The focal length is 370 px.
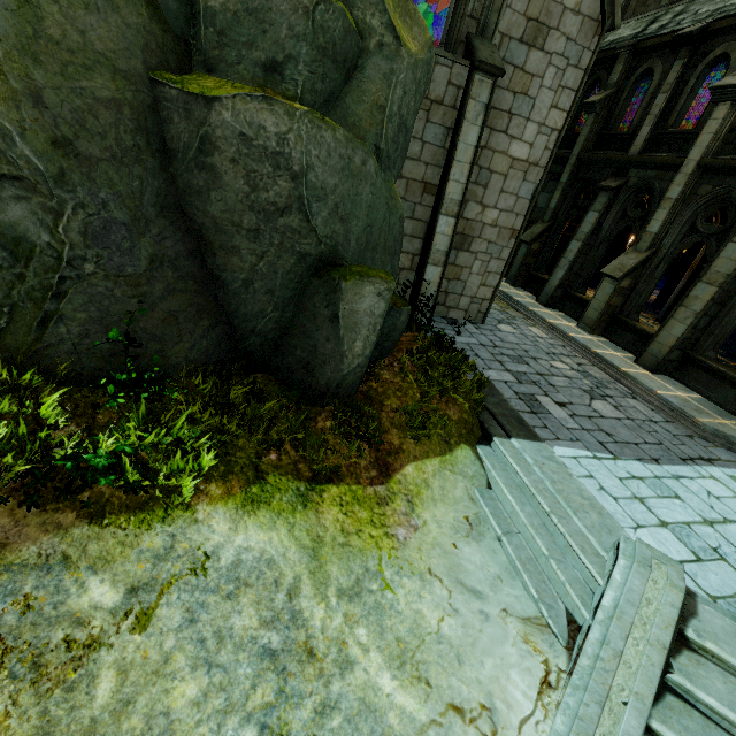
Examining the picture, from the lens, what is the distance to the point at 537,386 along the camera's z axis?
862 cm

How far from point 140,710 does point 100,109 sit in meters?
5.73

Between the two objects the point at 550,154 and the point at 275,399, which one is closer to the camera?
the point at 275,399

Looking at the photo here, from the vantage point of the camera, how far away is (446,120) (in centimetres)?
836

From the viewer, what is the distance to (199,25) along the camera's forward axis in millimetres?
4730

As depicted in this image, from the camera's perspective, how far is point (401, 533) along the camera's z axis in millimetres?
4973

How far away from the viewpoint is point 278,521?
4414 millimetres

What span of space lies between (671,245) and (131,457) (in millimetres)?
14584

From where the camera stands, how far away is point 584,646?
3.87 m

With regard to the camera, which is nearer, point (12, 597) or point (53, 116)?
point (12, 597)

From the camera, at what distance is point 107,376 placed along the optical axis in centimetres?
450

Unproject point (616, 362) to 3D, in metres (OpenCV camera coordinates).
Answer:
(7.23, -0.15, 10.69)

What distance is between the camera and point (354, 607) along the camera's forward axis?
13.2 ft

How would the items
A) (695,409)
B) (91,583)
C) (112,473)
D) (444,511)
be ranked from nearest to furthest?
(91,583) < (112,473) < (444,511) < (695,409)

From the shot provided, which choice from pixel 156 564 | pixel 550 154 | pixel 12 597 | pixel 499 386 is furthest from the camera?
pixel 550 154

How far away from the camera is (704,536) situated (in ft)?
17.8

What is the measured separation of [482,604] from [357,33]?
25.0 feet

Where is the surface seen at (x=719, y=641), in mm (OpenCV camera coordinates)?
(3716, 2889, 3893)

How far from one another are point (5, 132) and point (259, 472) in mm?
4277

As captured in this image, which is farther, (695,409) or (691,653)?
(695,409)

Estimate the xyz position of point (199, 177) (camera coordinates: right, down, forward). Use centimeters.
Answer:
(-216, -244, 471)

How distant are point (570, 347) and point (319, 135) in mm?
10335

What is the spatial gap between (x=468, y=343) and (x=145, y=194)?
7.94 meters
